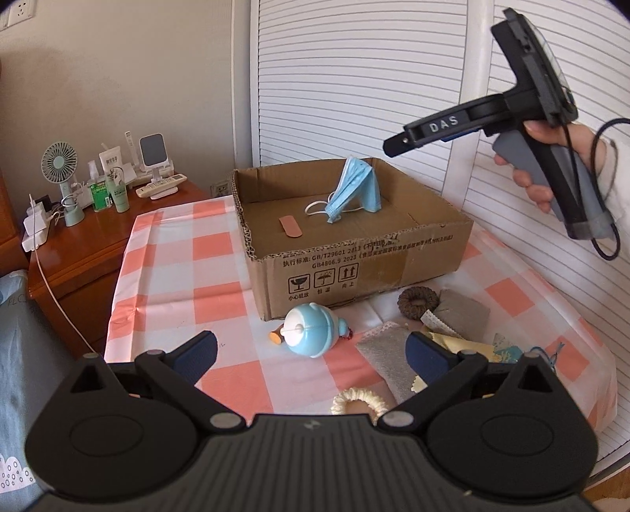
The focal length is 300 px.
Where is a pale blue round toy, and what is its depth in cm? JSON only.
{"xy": [311, 329], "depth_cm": 23.1}
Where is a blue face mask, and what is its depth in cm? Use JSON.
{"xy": [357, 182], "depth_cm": 37.9}
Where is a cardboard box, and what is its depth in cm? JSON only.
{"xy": [414, 240], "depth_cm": 28.4}
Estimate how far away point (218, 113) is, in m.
0.91
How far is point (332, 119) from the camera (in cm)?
72.3
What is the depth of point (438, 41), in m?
0.42
